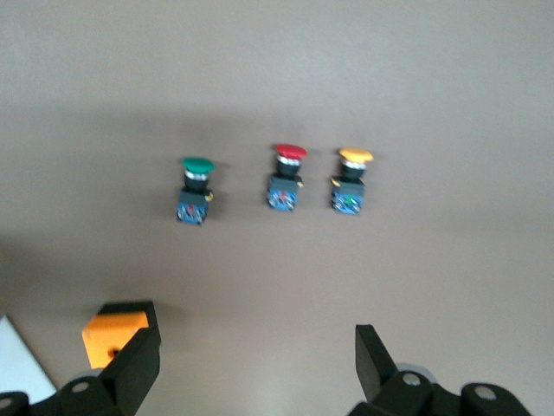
Q1. Give me the range from the camera to the spot at pixel x=141, y=173. Round it. Spell it out.
A1. forty-two centimetres

Q2. What distance is the spot at pixel x=142, y=156 from the camera at? Round it. Spell it out.
A2. forty-one centimetres

Q3. distance from camera to the spot at pixel x=48, y=340? Round it. Spell it out.
A3. forty-nine centimetres

Q4. Say the depth of the spot at pixel x=329, y=280. Round it. Spell it out.
A4. forty-eight centimetres

Q5. Camera-to-spot at pixel x=223, y=211 range? Round it. Spell it out.
A5. forty-four centimetres

Q6. In this picture, how far from the camera is the spot at pixel x=508, y=259? Round it. Spell it out.
A6. forty-eight centimetres

Q7. Work out how far the spot at pixel x=32, y=369 is from the camera's viewpoint. Round it. Spell it out.
A7. forty-nine centimetres

